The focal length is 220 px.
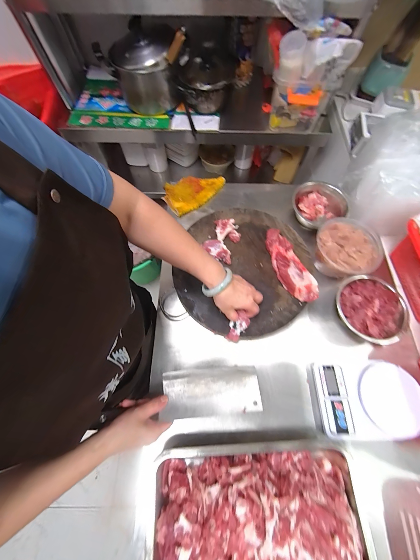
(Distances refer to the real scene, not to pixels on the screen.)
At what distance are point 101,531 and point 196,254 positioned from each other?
142.8cm

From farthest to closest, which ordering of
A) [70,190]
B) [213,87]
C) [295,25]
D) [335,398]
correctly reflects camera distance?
[213,87] → [295,25] → [335,398] → [70,190]

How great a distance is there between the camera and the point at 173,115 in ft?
2.56

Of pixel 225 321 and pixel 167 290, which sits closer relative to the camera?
pixel 225 321

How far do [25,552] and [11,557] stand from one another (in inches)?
1.85

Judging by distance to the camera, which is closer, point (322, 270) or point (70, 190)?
point (70, 190)

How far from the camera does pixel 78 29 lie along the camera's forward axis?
0.80 m

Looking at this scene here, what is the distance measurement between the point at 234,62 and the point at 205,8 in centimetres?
26.4

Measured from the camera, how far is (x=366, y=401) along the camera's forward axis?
1.404 feet

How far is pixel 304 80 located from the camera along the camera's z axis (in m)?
0.61

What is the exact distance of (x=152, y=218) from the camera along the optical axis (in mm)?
340

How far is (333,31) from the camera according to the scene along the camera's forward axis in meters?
0.56

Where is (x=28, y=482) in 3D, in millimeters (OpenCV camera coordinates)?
(-223, 250, 265)

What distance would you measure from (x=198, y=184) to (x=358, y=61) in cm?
83.6

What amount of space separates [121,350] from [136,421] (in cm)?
13.5

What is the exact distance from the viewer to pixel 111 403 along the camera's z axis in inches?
14.99

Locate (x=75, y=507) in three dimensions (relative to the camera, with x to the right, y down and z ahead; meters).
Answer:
(-0.616, 1.039, 0.985)

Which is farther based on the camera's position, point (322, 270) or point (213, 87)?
point (213, 87)

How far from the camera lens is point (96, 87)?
0.83m

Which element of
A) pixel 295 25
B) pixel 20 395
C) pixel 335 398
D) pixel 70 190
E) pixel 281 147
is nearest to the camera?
pixel 20 395

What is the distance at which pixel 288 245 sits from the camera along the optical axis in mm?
514

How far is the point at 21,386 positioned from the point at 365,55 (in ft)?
4.30

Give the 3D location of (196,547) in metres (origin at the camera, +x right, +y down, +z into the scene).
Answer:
(-0.020, 0.397, 0.320)
